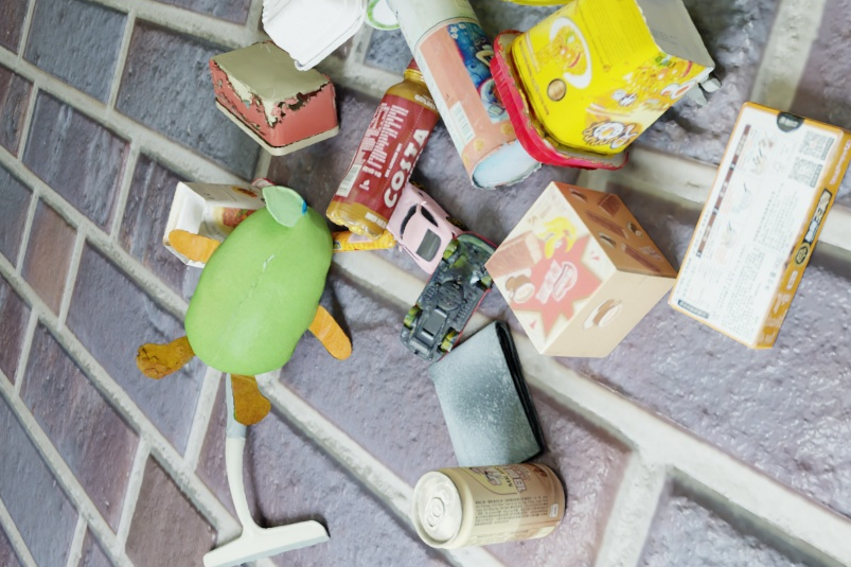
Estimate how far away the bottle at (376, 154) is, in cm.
91.8
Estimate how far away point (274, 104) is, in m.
1.036
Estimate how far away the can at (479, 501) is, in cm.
74.8
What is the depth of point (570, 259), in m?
0.697
